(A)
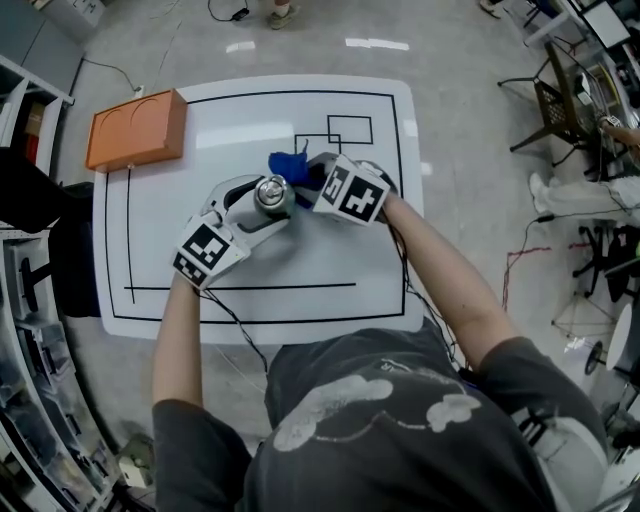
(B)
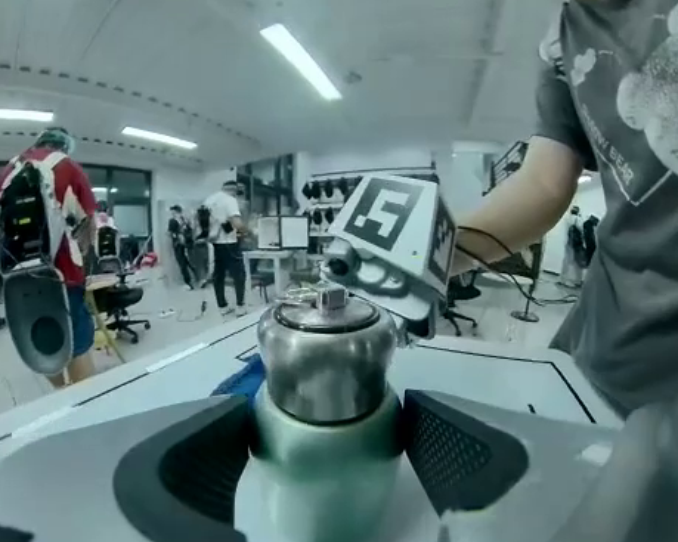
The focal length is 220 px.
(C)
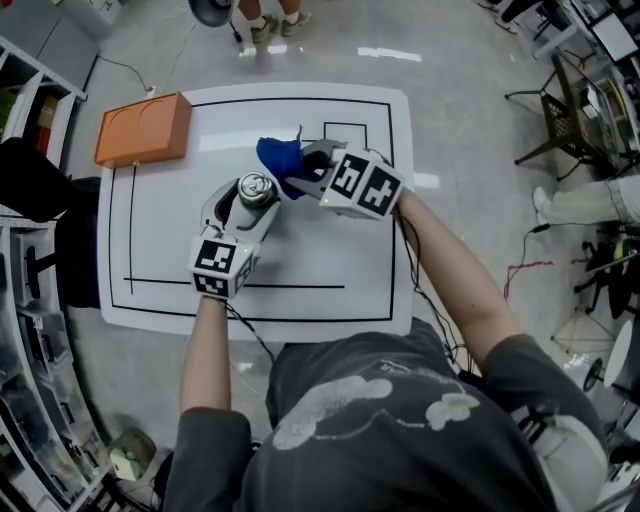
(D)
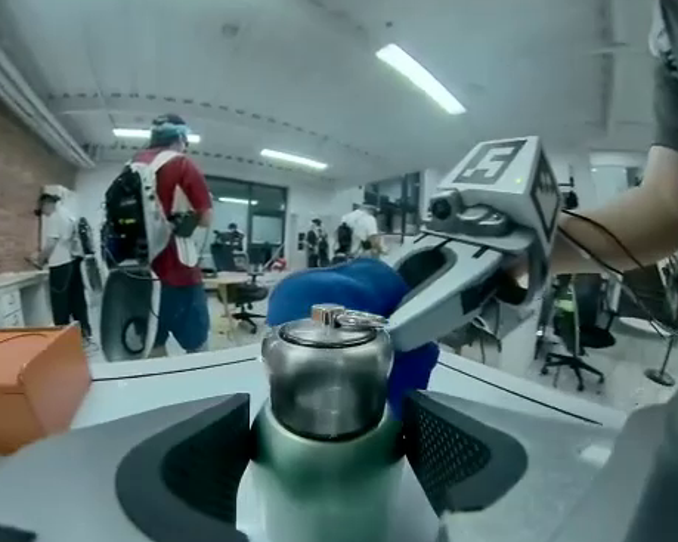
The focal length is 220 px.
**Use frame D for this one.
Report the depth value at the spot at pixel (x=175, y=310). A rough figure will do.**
around 1.0 metres

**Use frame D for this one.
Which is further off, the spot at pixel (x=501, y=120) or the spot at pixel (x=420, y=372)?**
the spot at pixel (x=501, y=120)

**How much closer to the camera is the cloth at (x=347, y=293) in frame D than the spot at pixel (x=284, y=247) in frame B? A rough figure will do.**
2.6 metres

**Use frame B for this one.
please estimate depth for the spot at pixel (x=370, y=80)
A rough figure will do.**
around 2.2 metres

